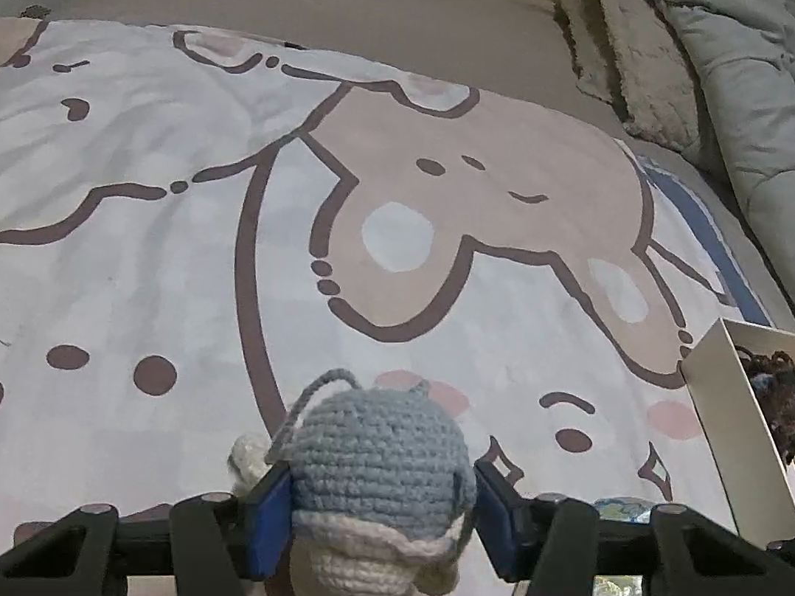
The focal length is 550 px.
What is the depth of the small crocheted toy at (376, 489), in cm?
14.0
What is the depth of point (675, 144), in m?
0.682
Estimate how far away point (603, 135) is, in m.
0.532
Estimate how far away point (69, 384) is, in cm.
21.4
